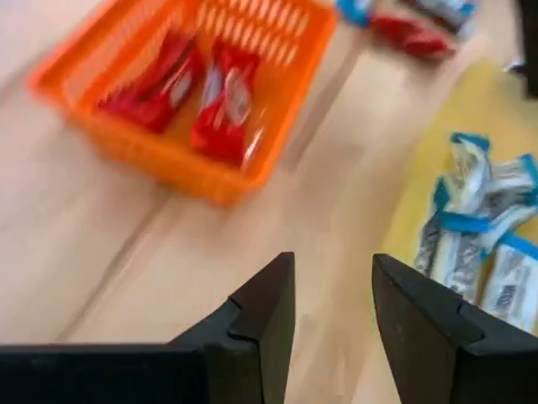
- Is the orange bin @ x=188, y=91 further left than the gripper is? Answer yes or no.
- Yes
- Determine if the end effector, advanced 3.3 inches along its pointing direction, would still be short of the orange bin @ x=188, y=91. Answer yes or no.
- Yes
